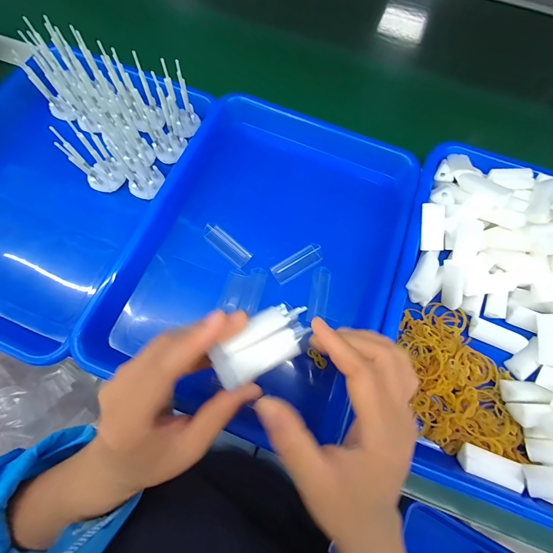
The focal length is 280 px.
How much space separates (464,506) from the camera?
0.235m

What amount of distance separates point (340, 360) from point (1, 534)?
0.867 ft

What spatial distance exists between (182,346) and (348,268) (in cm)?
19.5

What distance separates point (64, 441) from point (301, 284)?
0.264 meters

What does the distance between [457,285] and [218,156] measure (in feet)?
0.930

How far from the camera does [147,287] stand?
0.941 feet

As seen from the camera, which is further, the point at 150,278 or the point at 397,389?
the point at 150,278

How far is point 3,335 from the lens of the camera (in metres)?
0.268

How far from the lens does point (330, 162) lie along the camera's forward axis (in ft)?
1.114

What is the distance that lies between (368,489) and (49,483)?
0.766ft

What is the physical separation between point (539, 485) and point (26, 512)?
15.36 inches

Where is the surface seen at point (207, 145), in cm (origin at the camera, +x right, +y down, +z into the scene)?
(-7.7, -14.6, 31.7)

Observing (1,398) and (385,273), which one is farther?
(1,398)

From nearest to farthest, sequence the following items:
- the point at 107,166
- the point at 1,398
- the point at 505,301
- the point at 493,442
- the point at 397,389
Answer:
the point at 397,389, the point at 493,442, the point at 505,301, the point at 107,166, the point at 1,398

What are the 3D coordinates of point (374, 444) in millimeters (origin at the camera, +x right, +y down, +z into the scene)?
(53, 91, 154)

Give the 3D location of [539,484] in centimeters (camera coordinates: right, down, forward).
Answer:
(20.5, 16.3, 22.2)

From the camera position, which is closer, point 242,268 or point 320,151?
point 242,268

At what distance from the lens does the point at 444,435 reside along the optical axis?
0.789 ft

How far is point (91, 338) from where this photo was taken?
248mm

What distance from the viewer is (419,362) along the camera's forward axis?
0.851ft

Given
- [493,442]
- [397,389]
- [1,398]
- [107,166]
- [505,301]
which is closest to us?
[397,389]

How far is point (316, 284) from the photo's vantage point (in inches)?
11.48

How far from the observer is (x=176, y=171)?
0.984 ft
